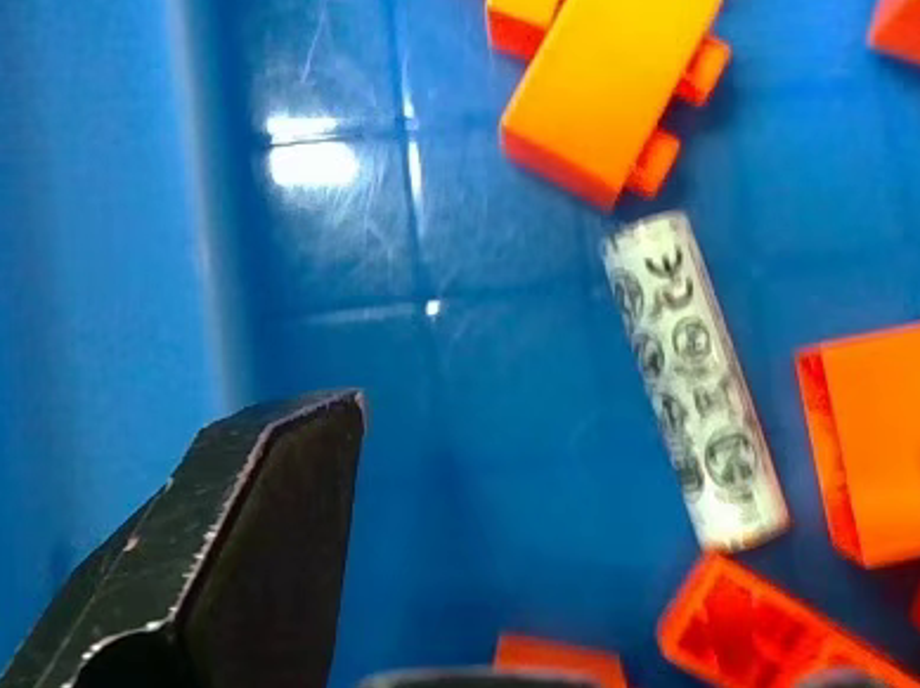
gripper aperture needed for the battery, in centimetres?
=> 1.3
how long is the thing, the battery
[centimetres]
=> 4.8
